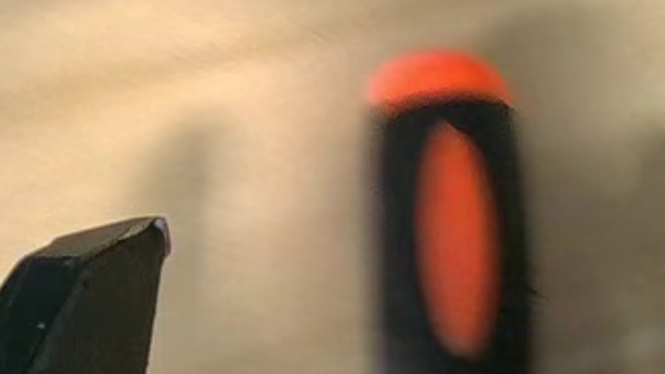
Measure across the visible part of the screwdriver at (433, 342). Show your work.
Physical span ≈ 2.3 cm
Edge pixels: (377, 345), (529, 339)
Apparent span = sqrt((529 - 377)^2 + (345 - 339)^2) = 152 px
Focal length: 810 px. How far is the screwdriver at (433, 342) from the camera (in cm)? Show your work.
Distance = focal length * physical span / apparent span = 810 * 2.3 / 152 = 12.3 cm
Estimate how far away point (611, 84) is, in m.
0.146
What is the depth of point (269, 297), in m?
0.137
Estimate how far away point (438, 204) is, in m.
0.123
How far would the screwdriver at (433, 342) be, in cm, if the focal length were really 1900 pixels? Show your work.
Distance = focal length * physical span / apparent span = 1900 * 2.3 / 152 = 28.8 cm
